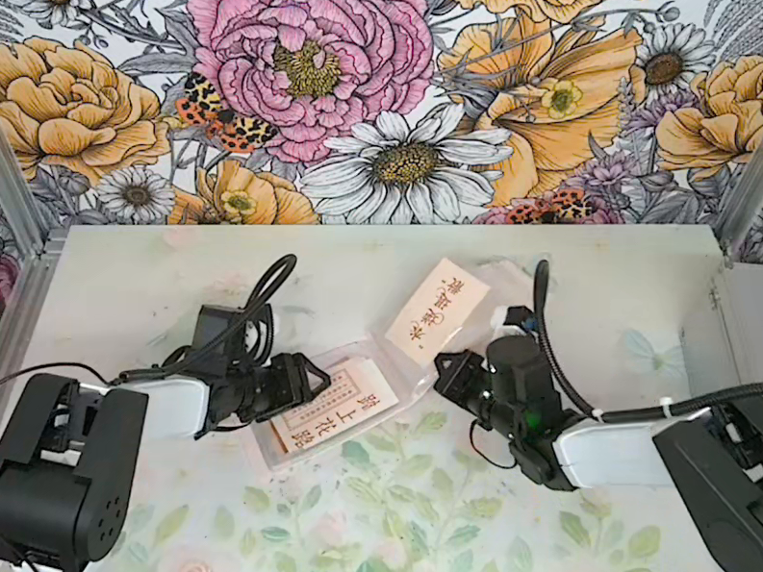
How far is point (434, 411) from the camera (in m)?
1.02
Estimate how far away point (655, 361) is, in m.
1.08
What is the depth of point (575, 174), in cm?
119.2
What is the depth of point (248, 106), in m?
1.09
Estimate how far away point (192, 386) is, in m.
0.73
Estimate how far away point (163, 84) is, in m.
1.06
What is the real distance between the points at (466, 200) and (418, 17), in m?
0.35
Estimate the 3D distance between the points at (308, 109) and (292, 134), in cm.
5.4
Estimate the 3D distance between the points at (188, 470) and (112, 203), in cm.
51.6
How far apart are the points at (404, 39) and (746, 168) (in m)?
0.61
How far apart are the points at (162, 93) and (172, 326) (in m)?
0.35
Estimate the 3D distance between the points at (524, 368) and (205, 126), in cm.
63.9
